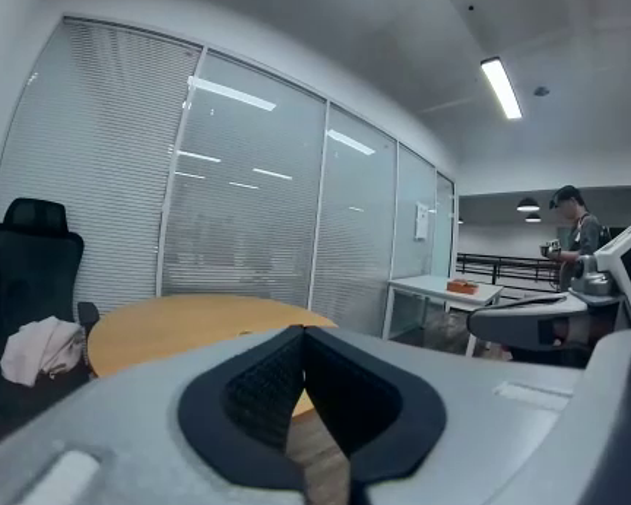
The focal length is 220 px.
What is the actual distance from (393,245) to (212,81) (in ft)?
7.791

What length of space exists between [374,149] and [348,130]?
1.348 feet

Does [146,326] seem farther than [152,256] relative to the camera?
No

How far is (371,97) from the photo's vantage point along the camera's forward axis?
6.875 ft

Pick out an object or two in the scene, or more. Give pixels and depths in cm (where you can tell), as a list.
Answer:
- person [574, 234]
- table [165, 324]: 74.5 cm

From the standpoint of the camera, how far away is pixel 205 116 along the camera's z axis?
3.765 ft

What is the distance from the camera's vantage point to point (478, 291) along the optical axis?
2.032 metres

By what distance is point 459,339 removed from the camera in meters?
2.631

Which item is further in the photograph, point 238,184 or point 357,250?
point 357,250

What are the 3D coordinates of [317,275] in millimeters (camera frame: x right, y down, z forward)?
(19, 192, 1857)

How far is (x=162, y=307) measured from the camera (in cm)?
90.6

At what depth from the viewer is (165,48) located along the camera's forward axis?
881mm

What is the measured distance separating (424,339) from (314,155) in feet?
8.506

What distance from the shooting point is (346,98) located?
6.143 ft

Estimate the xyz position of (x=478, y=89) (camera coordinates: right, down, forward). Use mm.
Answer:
(2532, -2359, 2362)

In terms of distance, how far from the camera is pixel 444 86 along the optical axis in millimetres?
2513

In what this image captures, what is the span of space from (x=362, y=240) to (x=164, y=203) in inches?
67.76

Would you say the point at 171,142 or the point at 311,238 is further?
the point at 311,238
